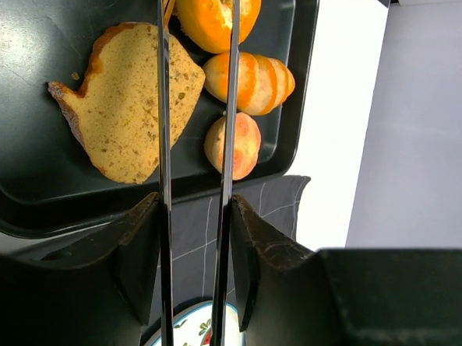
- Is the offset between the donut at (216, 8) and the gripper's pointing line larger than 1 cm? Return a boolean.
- true
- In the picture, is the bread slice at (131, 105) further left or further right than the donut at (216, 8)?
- left
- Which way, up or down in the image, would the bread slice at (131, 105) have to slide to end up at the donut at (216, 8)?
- up
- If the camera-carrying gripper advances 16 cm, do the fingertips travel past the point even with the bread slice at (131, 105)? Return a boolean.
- true
